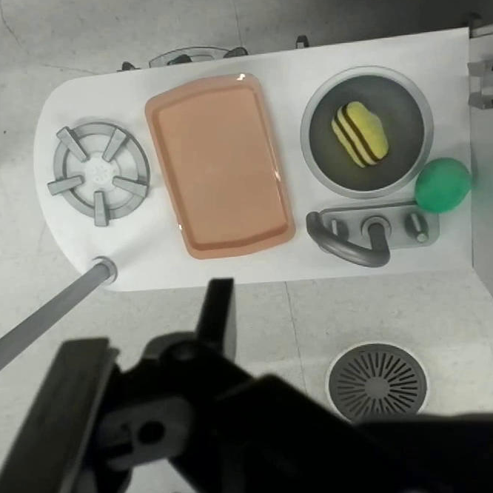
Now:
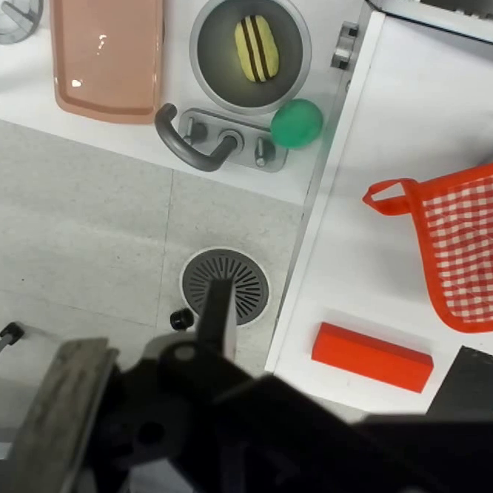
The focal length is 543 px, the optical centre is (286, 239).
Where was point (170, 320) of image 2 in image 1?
hidden
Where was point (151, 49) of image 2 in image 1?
[267, 167]
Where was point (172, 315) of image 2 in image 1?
hidden
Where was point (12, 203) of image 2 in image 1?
hidden
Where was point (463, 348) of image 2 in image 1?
out of view
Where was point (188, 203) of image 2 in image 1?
[310, 311]
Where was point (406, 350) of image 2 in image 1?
out of view
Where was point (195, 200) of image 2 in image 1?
[315, 306]
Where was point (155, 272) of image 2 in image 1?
hidden
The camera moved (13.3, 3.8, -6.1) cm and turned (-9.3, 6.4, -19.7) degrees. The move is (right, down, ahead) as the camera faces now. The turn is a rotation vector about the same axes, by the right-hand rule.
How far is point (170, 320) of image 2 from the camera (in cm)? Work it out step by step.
In image 1: hidden, so can't triangulate
Estimated depth ≈ 151.0 cm
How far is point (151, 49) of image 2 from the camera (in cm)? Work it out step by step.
In image 1: (267, 167)
Lens distortion: small
Without the rotation = (267, 167) rotated by (9.3, -6.4, 19.7) degrees = (247, 62)
Shift in x = 247 - 151 = 96 px
Pixels from centre = 247 - 286 = -39 px
Depth = (focal length × move right - pixels from centre × move ahead) / shift = (543 × 13.3 - (-39) × (-6.1)) / 96 = (7221.9 - 237.9) / 96 = 6984 / 96 = 72.8 cm
